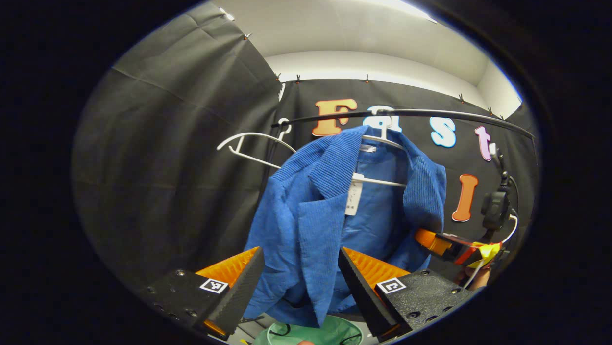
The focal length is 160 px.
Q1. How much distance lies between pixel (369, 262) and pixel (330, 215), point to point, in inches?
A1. Around 4.6 in, point to point.

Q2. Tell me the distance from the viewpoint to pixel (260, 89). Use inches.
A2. Somewhere near 33.0 in.

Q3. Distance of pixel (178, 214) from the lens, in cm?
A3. That's 45.2 cm.

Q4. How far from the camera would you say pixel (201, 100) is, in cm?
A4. 47.3 cm.

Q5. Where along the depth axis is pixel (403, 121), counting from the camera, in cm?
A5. About 72.6 cm from the camera.

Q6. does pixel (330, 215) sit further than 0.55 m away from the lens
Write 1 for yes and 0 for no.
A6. 0

